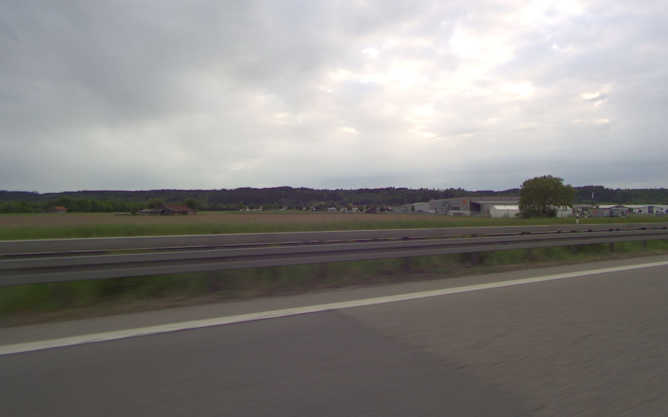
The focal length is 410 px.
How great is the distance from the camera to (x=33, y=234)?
61.6ft

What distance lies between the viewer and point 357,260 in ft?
24.9

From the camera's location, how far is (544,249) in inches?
451

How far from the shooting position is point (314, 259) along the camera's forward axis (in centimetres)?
718

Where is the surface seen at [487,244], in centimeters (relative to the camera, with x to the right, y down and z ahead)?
(356, 81, 937)

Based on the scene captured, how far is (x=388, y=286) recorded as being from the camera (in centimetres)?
719

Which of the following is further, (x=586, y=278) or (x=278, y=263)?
(x=586, y=278)

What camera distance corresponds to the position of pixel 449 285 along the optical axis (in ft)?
24.1

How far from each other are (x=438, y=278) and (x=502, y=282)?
3.85ft

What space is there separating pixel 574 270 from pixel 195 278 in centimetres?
810

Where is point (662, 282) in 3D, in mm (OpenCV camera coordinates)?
(6354, 1373, 7713)

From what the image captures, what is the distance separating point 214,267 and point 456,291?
3.94 m

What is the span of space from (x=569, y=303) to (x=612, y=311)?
0.55 metres

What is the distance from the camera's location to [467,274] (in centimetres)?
839

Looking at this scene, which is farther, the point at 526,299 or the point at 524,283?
the point at 524,283

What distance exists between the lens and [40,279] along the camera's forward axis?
5.35 metres

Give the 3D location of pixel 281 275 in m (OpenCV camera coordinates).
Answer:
(-0.92, 1.14, 7.30)

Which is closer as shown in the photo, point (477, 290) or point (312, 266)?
point (477, 290)

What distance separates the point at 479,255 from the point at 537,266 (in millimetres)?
1364

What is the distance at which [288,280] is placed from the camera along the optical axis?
7131 millimetres

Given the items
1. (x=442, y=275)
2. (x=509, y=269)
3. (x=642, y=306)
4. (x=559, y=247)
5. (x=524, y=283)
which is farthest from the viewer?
(x=559, y=247)

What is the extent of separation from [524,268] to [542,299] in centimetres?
316

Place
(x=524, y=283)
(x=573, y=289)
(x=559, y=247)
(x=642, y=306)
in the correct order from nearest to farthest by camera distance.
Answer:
(x=642, y=306) < (x=573, y=289) < (x=524, y=283) < (x=559, y=247)
